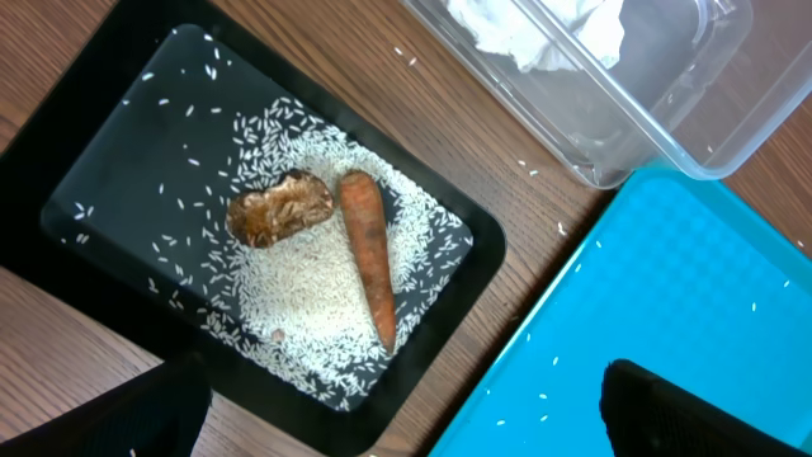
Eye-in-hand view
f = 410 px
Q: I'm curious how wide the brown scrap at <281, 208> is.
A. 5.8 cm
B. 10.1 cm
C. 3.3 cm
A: C
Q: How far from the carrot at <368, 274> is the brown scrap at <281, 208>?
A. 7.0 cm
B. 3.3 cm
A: A
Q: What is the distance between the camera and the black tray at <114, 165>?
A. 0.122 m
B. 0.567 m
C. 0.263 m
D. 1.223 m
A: C
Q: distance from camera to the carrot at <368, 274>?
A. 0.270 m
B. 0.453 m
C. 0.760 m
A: A
